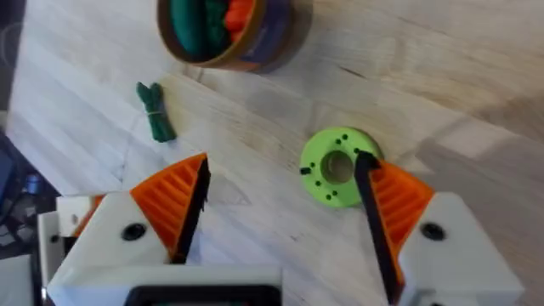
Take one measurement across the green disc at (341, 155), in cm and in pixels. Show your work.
True size ≈ 8.7 cm
Edge pixels: (319, 201), (354, 129)
Size in pixels = √((354 − 319)² + (201 − 129)²) = 80 px
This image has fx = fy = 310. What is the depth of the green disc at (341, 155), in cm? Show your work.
Depth = focal length × true size / size in pixels = 310 × 8.7 / 80 = 33.7 cm
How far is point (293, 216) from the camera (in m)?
0.386
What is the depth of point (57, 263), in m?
0.307
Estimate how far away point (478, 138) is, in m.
0.286
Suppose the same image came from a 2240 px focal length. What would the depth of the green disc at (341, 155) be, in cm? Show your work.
Depth = focal length × true size / size in pixels = 2240 × 8.7 / 80 = 243.6 cm
